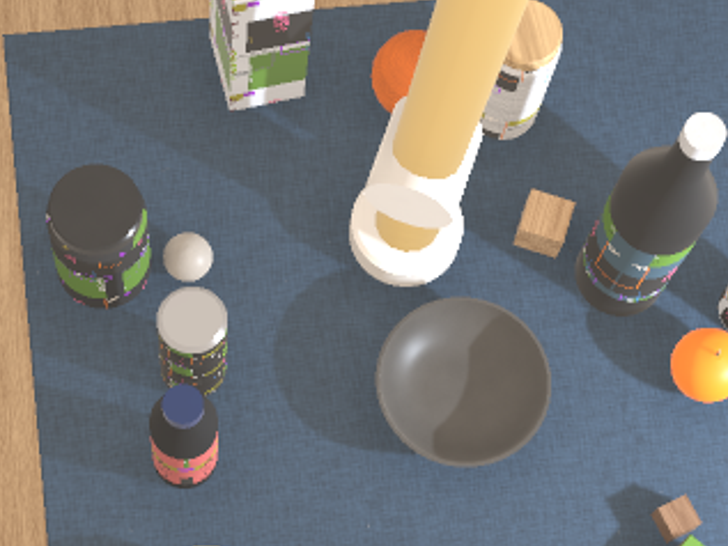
Q1. Estimate how far from the lens the surface at (285, 198) is. Answer in a sentence.
A1. Measured from the camera, the surface at (285, 198) is 5.4 feet away.

Q2. how far is the can at (194, 338) from the jar at (99, 235) in real life
Answer in a sentence.
A2. The straight-line distance between the jar at (99, 235) and the can at (194, 338) is 0.4 feet.

Q3. How far into the scene is the jar at (99, 235), counting from the camera? Answer in a sentence.
A3. The camera is separated from the jar at (99, 235) by 4.8 feet.

Q4. Quick check: how far is the surface at (485, 368) from the surface at (285, 198)? Answer in a sentence.
A4. From the surface at (485, 368) to the surface at (285, 198) it is 0.7 feet.

